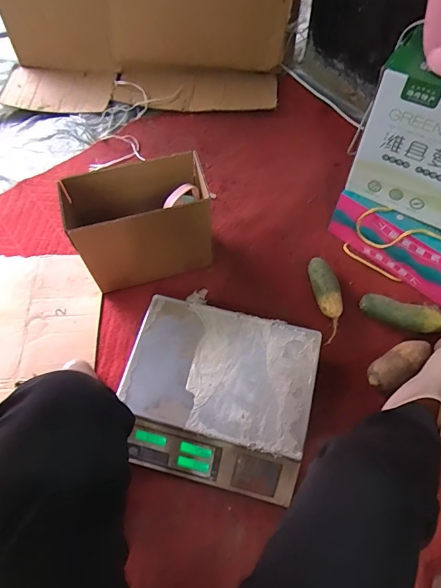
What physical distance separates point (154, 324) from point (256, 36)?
3.363 feet

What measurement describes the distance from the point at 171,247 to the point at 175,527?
0.53 meters

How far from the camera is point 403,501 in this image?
36.9 centimetres

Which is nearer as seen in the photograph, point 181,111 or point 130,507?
point 130,507

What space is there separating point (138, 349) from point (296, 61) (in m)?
1.08

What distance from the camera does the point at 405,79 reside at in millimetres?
594

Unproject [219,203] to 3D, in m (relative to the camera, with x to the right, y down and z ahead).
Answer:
(-0.003, -0.240, 1.022)

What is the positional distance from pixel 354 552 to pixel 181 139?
105.7 centimetres

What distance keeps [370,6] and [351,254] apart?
0.64m

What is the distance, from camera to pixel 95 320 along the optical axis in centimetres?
86.2

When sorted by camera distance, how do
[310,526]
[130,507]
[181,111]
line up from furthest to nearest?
[181,111] → [130,507] → [310,526]

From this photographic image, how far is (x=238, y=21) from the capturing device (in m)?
1.12

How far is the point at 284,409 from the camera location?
2.176 feet

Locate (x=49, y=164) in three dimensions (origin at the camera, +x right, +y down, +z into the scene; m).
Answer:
(-0.511, -0.389, 1.157)

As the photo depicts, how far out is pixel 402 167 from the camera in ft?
2.36

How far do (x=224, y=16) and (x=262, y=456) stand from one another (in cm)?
111.8

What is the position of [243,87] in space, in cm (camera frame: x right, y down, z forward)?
(6.7, -61.0, 114.2)

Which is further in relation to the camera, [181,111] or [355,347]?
[181,111]

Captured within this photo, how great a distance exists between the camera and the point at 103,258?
2.559 feet

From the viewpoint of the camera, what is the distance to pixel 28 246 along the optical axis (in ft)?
3.28

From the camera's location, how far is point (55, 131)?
3.892ft

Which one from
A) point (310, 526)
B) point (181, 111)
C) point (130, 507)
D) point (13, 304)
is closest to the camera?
point (310, 526)

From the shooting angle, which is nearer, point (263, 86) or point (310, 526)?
point (310, 526)
